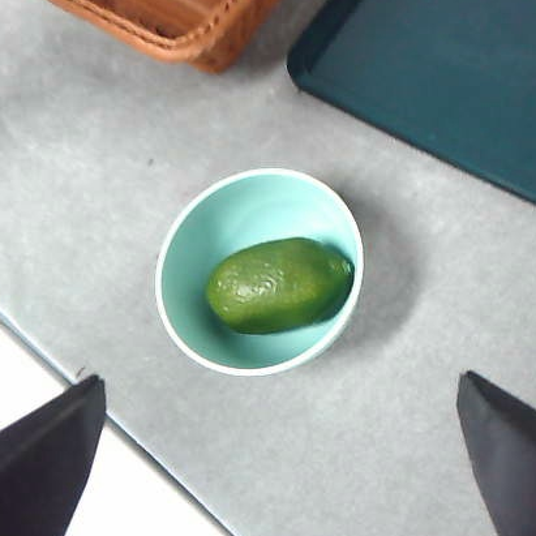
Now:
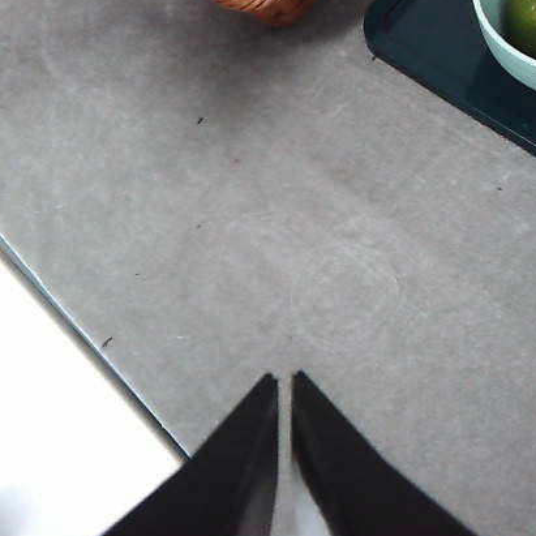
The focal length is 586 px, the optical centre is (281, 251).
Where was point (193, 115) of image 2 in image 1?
[144, 158]
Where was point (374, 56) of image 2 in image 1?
[299, 90]
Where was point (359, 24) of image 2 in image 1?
[283, 64]
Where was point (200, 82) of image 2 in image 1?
[148, 129]
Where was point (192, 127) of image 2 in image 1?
[144, 168]
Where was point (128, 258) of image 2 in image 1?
[94, 293]
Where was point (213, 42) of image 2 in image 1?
[157, 92]
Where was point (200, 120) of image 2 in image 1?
[150, 162]
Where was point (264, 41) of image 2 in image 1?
[202, 86]
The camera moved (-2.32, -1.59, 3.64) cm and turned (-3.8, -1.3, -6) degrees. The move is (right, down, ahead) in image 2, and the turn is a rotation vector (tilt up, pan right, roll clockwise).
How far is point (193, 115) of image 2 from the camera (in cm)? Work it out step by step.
Match in image 1: (144, 158)
Lens distortion: small
Corrected for the turn = (144, 158) rotated by (3.8, 1.3, 6) degrees = (169, 105)
Parallax in x = 169 - 193 = -24 px
Pixels from centre = 169 - 281 = -112 px
Depth = (focal length * move right - pixels from centre * move ahead) / parallax = (586 * (-2.32) - (-112) * 3.64) / (-24) = (-1359.52 - (-407.68)) / (-24) = -951.84 / (-24) = 39.7 cm
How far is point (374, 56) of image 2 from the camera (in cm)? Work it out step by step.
Match in image 1: (299, 90)
Lens distortion: small
Corrected for the turn = (299, 90) rotated by (3.8, 1.3, 6) degrees = (332, 51)
Parallax in x = 332 - 374 = -42 px
Pixels from centre = 332 - 281 = 51 px
Depth = (focal length * move right - pixels from centre * move ahead) / parallax = (586 * (-2.32) - 51 * 3.64) / (-42) = (-1359.52 - 185.64) / (-42) = -1545.16 / (-42) = 36.8 cm
